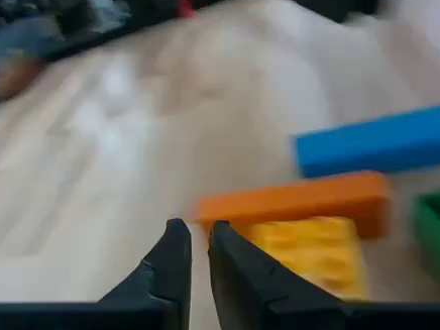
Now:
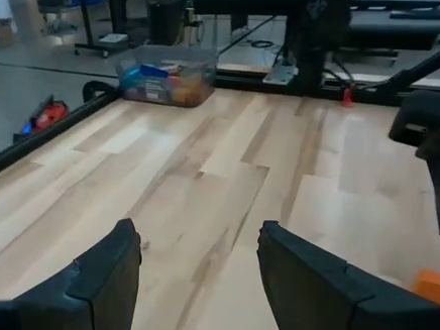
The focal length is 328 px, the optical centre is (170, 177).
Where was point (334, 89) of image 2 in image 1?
[170, 5]
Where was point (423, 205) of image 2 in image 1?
[256, 91]
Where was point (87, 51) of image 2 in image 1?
hidden
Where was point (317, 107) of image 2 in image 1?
[158, 33]
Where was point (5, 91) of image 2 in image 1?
out of view
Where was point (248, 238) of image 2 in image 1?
[12, 243]
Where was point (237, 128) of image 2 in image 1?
[58, 97]
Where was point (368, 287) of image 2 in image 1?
on the gripper
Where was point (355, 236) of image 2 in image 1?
[157, 176]
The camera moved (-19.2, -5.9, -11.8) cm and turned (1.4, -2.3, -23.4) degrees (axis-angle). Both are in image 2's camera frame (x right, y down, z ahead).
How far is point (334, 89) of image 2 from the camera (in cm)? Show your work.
Same point in image 1: (170, 5)
Lens distortion: small
With the camera's turn undone = (170, 5) rotated by (-1.4, 2.3, 23.4) degrees = (249, 31)
Disparity in x = 249 − 334 = -85 px
Pixels from centre = 249 − 170 = 79 px
Depth = (focal length × move right − pixels from centre × move ahead) / disparity = (328 × (-19.2) − 79 × (-11.8)) / (-85) = (-6297.6 − (-932.2)) / (-85) = -5365.4 / (-85) = 63.1 cm
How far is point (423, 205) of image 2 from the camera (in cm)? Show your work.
Same point in image 1: (256, 91)
Lens distortion: small
With the camera's turn undone = (256, 91) rotated by (-1.4, 2.3, 23.4) degrees = (295, 142)
Disparity in x = 295 − 423 = -128 px
Pixels from centre = 295 − 170 = 125 px
Depth = (focal length × move right − pixels from centre × move ahead) / disparity = (328 × (-19.2) − 125 × (-11.8)) / (-128) = (-6297.6 − (-1475)) / (-128) = -4822.6 / (-128) = 37.7 cm
